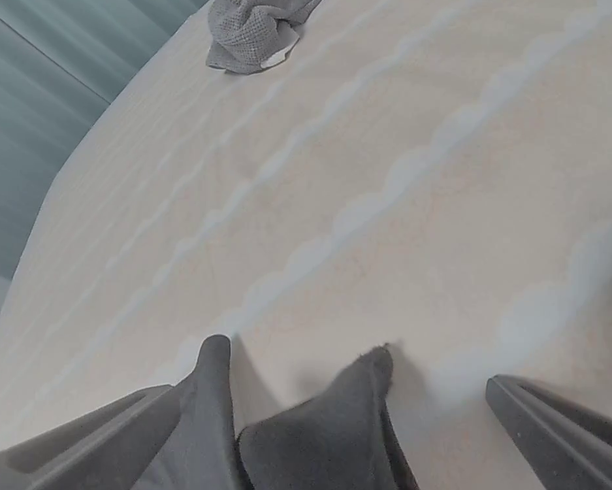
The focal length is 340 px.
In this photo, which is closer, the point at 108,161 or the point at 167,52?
the point at 108,161

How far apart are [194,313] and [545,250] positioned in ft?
0.553

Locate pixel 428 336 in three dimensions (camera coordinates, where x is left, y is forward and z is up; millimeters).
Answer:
(-40, 104, -30)

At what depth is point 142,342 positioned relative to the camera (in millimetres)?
207

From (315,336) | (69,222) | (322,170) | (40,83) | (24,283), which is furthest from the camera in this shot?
(40,83)

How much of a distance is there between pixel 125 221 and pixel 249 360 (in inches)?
9.97

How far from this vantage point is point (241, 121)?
256 mm

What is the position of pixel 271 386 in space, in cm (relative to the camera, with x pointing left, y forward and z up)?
(1.4, 13.3, -5.8)

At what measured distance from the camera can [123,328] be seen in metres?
0.231

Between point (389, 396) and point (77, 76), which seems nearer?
point (389, 396)

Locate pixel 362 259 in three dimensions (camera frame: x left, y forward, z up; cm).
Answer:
(-2.3, 13.3, -0.6)

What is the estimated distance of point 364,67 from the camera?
0.191m

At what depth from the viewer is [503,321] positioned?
91 millimetres

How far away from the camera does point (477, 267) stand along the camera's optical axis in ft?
0.339

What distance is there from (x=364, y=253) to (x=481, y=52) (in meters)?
0.116

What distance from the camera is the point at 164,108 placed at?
452 millimetres

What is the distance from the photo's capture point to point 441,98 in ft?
0.467

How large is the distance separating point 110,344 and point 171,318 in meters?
0.083

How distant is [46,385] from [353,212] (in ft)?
1.218

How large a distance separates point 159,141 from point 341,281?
0.339m

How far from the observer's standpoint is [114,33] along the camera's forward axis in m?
1.163

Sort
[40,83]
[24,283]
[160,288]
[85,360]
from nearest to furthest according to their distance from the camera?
[160,288], [85,360], [24,283], [40,83]

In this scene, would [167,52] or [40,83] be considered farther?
[40,83]
